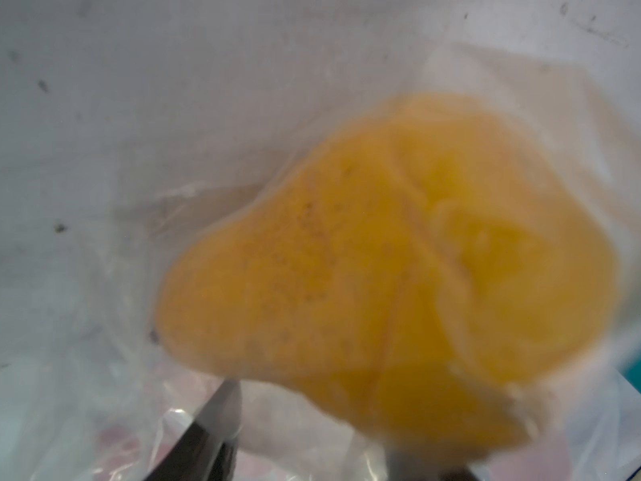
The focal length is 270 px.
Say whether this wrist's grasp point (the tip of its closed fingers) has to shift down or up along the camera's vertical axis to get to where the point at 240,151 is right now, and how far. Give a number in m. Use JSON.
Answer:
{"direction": "up", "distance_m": 0.072}

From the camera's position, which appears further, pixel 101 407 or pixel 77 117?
pixel 101 407

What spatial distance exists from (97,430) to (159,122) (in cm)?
10.2

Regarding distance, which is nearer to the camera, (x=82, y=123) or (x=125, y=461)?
(x=82, y=123)

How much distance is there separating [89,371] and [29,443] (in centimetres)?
3.3

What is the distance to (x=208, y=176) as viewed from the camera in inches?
2.90

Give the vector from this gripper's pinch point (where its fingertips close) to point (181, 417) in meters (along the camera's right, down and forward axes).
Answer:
(-0.052, 0.013, 0.007)

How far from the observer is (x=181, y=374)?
3.76 inches

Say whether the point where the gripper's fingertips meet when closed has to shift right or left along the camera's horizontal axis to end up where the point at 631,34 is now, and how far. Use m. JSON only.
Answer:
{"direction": "right", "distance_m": 0.113}

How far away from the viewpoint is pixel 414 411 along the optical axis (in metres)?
0.080

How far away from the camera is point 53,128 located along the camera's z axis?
60 mm

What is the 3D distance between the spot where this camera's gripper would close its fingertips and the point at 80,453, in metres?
0.088

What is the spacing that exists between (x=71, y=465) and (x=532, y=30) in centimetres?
21.0

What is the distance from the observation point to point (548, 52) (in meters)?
0.090

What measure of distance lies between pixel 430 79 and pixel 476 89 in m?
0.018

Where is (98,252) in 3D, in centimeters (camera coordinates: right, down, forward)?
(-6.1, 0.3, 7.3)

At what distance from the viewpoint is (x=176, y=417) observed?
0.102 metres

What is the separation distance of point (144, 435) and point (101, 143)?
0.099 m

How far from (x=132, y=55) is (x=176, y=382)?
0.309 ft

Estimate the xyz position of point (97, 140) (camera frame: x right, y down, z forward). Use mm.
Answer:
(-53, -22, 63)

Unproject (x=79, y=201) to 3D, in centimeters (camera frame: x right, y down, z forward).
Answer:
(-6.1, -0.9, 6.7)

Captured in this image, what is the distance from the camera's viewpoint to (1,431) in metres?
0.084

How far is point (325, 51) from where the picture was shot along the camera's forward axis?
70mm

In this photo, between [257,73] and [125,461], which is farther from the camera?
[125,461]

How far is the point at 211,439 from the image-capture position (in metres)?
0.069
